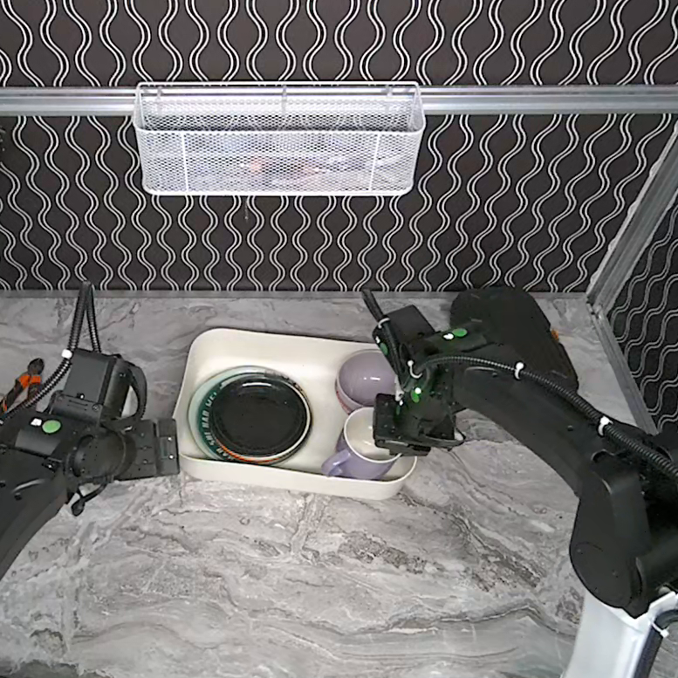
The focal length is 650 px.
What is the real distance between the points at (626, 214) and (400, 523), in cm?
67.4
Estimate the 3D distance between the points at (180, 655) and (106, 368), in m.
0.42
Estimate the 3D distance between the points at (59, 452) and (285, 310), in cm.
72.5
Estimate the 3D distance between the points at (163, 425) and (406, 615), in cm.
41.2
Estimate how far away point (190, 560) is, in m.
0.91
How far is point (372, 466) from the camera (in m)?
0.87
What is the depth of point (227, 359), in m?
1.10
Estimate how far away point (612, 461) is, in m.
0.51
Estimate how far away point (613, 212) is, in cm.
112.1
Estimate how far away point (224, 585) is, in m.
0.89
